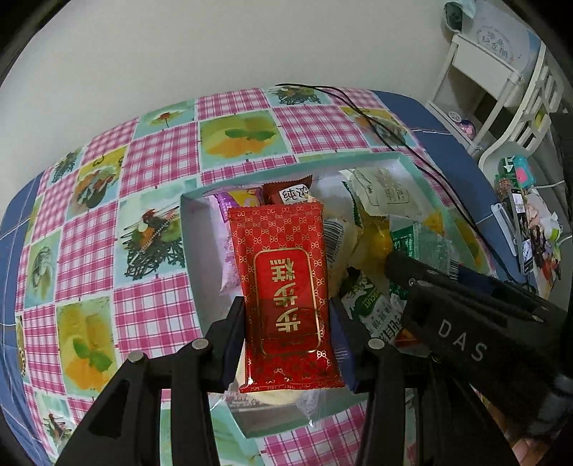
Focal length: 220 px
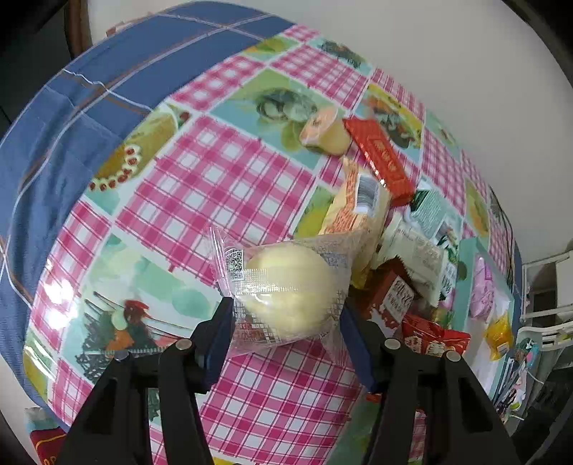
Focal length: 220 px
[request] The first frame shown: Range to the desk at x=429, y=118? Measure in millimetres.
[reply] about 399 mm
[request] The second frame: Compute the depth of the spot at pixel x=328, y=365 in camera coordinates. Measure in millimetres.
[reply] about 157 mm
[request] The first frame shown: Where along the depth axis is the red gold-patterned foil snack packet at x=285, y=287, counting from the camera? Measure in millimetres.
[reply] about 116 mm
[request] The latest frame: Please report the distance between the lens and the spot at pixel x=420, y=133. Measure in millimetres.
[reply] about 274 mm
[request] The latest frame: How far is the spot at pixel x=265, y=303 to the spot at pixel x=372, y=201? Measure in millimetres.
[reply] about 114 mm
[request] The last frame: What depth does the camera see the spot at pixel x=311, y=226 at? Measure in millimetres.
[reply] about 179 mm
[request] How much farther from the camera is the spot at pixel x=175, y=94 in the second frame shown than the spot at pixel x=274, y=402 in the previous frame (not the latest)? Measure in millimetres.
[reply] 40 mm
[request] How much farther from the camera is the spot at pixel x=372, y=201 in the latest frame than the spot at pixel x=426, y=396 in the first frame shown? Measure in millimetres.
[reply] 107 mm
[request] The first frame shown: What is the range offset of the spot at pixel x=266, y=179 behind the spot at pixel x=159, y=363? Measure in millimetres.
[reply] about 160 mm
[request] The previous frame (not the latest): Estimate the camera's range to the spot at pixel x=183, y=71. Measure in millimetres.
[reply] about 275 mm
